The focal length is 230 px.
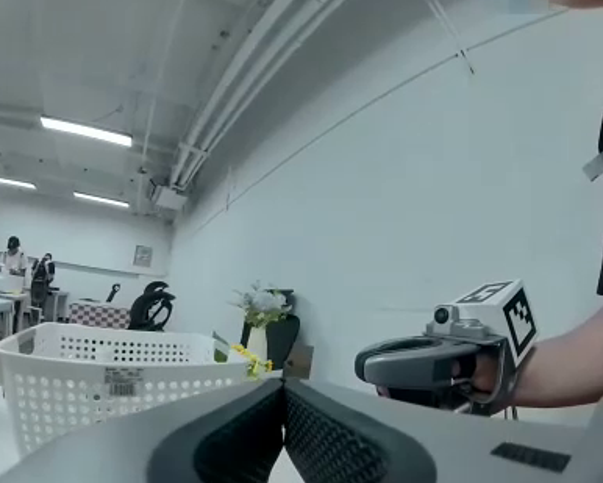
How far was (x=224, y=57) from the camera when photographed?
2.325 meters

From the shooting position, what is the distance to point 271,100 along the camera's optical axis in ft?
7.693

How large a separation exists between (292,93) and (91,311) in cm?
382.9

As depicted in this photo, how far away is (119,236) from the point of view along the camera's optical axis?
16.454 ft

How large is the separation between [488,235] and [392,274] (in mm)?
407

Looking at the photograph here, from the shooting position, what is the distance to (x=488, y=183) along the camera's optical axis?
0.751 m

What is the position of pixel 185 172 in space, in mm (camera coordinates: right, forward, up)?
(-1738, 3289, 1074)

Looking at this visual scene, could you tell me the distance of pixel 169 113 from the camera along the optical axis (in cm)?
302.0

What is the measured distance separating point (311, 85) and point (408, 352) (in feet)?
6.903

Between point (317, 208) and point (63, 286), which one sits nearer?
point (317, 208)

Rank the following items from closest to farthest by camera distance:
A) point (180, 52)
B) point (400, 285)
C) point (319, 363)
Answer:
1. point (400, 285)
2. point (319, 363)
3. point (180, 52)

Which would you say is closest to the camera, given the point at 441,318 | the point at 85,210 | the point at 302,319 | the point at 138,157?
the point at 441,318

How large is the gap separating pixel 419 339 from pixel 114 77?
3.992 m

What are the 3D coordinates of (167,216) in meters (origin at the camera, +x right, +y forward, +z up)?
(-3.558, 5.769, 0.728)

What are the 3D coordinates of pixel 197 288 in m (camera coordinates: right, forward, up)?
(-1.533, 3.238, -0.682)

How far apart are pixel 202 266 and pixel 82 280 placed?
13.564ft

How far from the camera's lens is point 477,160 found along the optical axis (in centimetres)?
79.0

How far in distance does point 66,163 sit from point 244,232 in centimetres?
482.9

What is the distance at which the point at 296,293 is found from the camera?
146.8 cm

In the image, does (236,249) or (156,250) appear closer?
(236,249)

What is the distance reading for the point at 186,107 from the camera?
296.5cm

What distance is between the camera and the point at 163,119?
3.120 m
